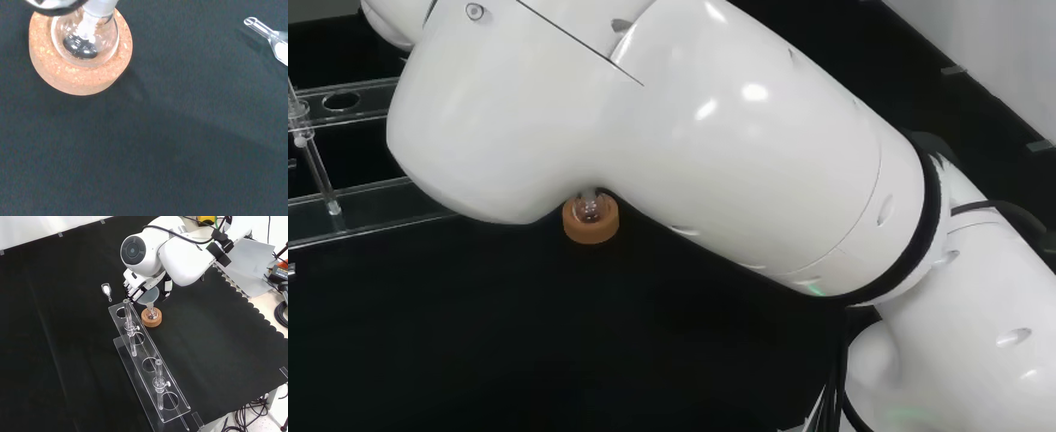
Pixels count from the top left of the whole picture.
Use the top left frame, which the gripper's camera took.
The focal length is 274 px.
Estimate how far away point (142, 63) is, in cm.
26.0
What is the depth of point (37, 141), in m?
0.210
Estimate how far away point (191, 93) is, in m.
0.274
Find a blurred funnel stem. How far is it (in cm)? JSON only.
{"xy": [96, 7], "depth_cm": 16.3}
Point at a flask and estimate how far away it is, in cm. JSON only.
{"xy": [85, 38], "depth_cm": 19.6}
